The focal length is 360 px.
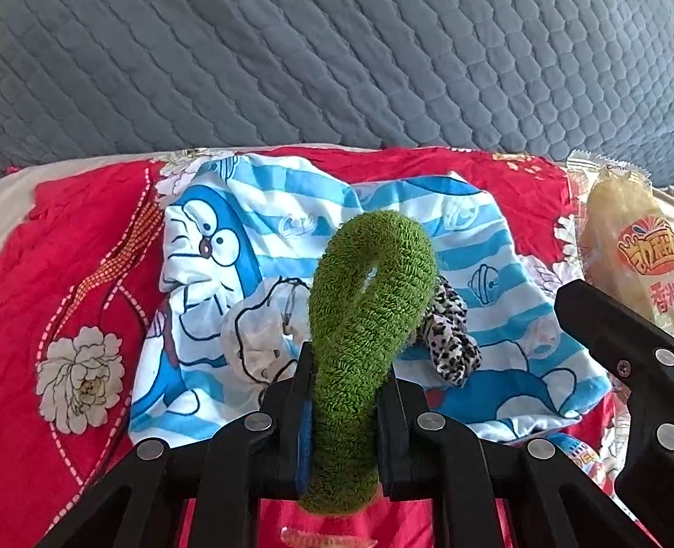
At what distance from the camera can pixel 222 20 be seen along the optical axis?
37.6 cm

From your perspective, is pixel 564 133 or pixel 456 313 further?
pixel 564 133

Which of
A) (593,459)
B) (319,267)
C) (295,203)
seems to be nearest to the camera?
(319,267)

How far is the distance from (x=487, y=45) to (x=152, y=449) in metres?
0.635

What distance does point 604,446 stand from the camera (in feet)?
0.667

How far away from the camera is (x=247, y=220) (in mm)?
293

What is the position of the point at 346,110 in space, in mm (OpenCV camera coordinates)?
(13, -246, 498)

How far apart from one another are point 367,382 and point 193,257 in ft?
0.664

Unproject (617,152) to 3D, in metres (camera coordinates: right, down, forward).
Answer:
(0.675, -0.286, 0.624)

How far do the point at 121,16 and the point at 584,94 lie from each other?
83.3 cm

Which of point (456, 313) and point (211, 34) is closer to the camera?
point (456, 313)

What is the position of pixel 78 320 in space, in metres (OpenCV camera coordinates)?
(-0.220, 0.041, 0.244)

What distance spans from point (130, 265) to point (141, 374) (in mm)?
141

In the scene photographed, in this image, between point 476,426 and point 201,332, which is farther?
point 201,332

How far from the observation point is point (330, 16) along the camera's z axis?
0.403 meters

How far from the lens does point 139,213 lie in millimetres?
339

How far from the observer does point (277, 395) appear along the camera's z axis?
9.5 centimetres

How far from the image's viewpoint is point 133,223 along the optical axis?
0.329 m

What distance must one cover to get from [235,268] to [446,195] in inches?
7.81

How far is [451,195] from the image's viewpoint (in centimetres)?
29.7

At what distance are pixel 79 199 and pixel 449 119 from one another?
0.557 m

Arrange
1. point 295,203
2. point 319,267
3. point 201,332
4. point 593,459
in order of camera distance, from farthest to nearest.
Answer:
point 295,203
point 201,332
point 593,459
point 319,267

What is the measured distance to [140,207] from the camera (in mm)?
346
